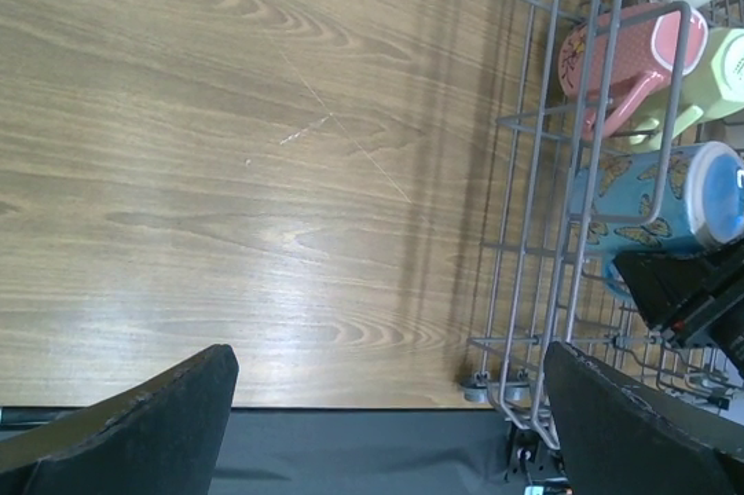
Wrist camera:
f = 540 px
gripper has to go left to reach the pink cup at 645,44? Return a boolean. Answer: false
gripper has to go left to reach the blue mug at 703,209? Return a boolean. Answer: false
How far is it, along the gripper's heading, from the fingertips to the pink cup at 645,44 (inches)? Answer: 12.8
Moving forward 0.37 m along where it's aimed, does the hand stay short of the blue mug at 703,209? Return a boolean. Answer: false
